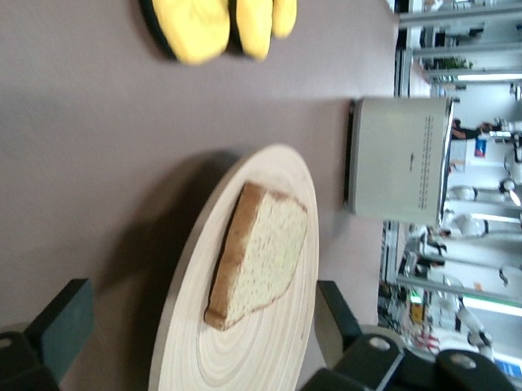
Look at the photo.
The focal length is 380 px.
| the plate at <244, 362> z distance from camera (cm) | 35.6 |
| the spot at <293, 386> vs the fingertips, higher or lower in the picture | lower |
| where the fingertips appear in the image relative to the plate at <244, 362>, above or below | above |
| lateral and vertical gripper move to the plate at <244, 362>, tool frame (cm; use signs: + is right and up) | (2.6, -14.6) |
